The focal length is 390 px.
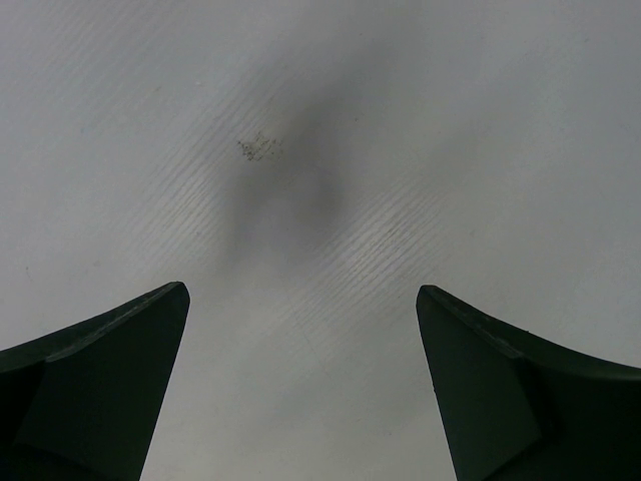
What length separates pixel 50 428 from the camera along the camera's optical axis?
7.5cm

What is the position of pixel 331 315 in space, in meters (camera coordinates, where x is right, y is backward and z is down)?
(0.009, -0.237, 0.041)

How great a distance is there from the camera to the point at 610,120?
0.212m

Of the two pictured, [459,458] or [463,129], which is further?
[463,129]

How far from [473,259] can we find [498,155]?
0.198 feet

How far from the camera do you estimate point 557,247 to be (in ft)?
0.767

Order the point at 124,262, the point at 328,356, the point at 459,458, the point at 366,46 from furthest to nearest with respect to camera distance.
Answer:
the point at 328,356
the point at 124,262
the point at 366,46
the point at 459,458

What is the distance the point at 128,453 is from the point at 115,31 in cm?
18.3

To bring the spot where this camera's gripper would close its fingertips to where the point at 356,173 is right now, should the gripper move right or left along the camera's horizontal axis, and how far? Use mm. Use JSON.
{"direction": "right", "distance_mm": 27}

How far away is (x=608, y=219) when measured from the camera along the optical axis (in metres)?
0.231

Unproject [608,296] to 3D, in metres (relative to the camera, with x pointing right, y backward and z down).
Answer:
(0.188, -0.248, 0.032)

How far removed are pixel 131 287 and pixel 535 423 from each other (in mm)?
211

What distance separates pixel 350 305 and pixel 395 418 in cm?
9.2

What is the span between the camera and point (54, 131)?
196 millimetres

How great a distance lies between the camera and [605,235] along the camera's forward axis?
0.769ft

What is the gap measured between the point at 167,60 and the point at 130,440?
0.553ft

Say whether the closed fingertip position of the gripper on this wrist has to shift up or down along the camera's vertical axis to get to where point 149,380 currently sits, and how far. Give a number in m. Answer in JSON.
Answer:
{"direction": "down", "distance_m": 0.024}

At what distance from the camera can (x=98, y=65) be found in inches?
7.43

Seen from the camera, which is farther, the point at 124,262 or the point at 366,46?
the point at 124,262

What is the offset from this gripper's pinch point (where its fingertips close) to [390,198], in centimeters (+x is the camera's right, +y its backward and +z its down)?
(4.7, -6.8, -4.3)

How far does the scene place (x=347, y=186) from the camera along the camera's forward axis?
214 mm

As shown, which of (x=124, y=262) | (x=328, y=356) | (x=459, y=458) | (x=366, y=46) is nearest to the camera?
(x=459, y=458)

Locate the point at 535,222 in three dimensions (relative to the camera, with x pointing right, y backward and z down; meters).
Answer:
(0.129, -0.228, -0.014)

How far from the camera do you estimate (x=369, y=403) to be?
0.259 m

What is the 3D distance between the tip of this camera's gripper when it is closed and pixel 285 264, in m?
0.077

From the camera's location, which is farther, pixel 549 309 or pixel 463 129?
pixel 549 309

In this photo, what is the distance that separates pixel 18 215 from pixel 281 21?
17.1cm
